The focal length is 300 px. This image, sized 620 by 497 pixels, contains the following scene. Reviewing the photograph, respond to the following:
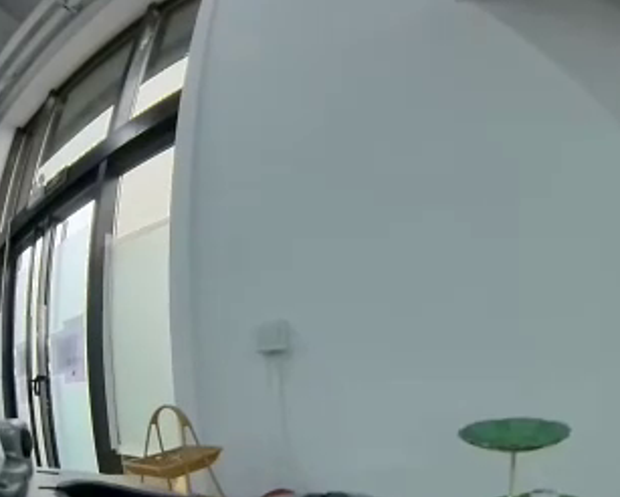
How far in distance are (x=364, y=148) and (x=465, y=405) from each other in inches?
29.20

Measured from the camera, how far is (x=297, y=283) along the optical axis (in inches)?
32.97

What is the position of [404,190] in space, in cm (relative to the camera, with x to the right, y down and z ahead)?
(24.9, -16.0, 81.4)

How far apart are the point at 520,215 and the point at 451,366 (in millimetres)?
421

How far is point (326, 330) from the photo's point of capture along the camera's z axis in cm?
76.8

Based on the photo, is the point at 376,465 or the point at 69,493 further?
the point at 376,465

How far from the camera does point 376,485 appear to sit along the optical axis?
0.586m

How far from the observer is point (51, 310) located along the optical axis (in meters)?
1.846

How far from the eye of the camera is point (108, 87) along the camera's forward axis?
8.092ft

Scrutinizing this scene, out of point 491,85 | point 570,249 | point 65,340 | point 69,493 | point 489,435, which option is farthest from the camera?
point 65,340

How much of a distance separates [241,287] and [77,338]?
1.511 m

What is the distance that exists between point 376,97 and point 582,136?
0.607 m

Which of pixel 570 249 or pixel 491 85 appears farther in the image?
pixel 491 85

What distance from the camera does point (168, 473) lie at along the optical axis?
1.631ft

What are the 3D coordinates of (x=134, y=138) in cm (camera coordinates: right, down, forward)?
(-104.8, -70.9, 177.8)

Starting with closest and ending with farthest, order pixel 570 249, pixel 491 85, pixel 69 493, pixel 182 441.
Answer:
pixel 69 493 → pixel 182 441 → pixel 570 249 → pixel 491 85

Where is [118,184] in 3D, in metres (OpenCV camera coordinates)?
(-1.235, -0.467, 1.894)

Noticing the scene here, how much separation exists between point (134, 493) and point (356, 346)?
2.083ft

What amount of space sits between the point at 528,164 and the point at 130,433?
80.22 inches

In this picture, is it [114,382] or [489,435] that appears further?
[114,382]

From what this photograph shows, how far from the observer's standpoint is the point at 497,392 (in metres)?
0.571

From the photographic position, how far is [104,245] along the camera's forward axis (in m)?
1.714

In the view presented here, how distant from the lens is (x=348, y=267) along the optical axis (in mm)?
801
